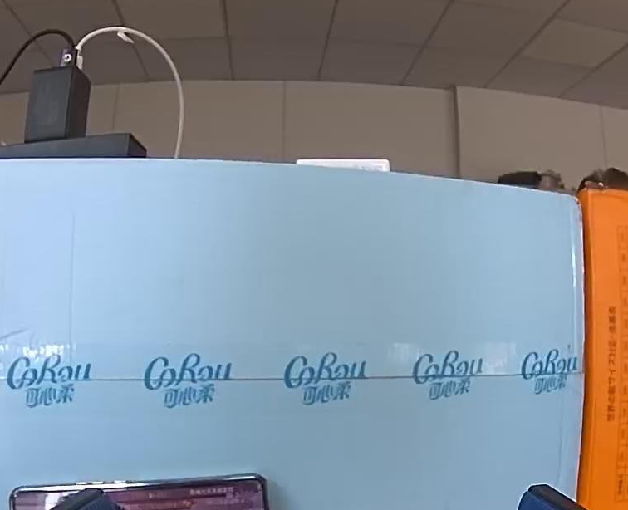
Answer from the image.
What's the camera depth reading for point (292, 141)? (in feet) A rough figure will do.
14 feet.
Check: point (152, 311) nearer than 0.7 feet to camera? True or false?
False.
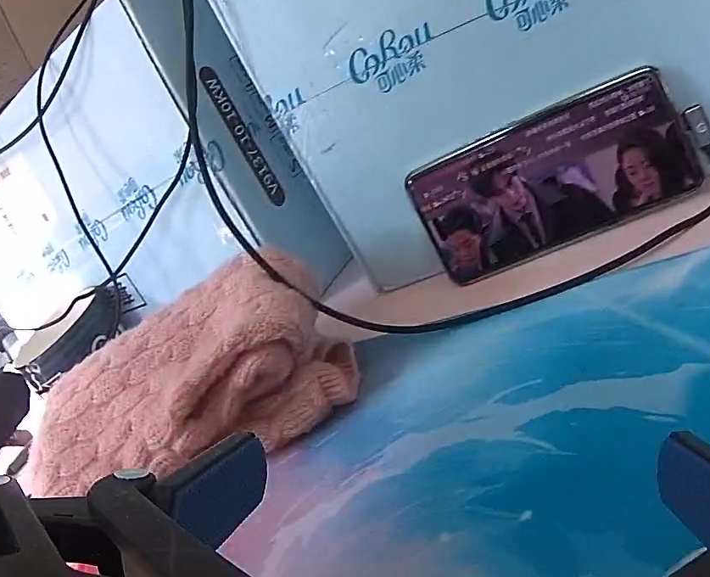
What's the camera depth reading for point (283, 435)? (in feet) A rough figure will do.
1 foot.
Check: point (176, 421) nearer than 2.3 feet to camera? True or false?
True.
